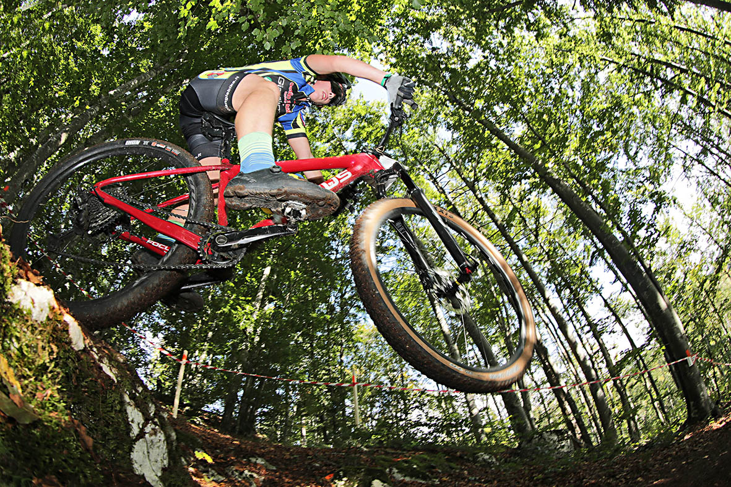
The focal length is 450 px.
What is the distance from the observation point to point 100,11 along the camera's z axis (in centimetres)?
559

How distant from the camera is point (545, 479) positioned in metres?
6.52

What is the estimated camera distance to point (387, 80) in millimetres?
2766

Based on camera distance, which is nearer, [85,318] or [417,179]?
[85,318]

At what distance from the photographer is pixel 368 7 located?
8594 millimetres

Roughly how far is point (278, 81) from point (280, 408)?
10.2 meters

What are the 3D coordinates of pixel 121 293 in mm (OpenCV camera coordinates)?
(-1390, 282, 2576)

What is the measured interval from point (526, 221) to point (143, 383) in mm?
12705

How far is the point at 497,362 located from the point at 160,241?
240 cm

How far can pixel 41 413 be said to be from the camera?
212 cm

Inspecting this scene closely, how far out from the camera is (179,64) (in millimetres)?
9750

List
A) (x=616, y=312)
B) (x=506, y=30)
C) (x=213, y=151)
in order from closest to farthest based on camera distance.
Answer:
(x=213, y=151) < (x=506, y=30) < (x=616, y=312)

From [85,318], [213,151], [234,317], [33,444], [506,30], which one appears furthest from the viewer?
[234,317]

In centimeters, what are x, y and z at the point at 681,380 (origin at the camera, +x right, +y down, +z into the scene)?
(475, 206, 679)

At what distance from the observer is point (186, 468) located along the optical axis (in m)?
3.28

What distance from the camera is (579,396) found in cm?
1998

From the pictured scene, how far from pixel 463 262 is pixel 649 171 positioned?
9.55 metres

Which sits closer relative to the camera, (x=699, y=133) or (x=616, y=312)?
(x=699, y=133)

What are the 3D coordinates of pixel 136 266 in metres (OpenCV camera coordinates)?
(-1.29, 0.13, 2.55)

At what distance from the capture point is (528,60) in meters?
10.1

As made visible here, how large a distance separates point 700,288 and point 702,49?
378 inches

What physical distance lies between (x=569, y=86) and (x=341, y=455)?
8970 millimetres

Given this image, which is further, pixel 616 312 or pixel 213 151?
pixel 616 312
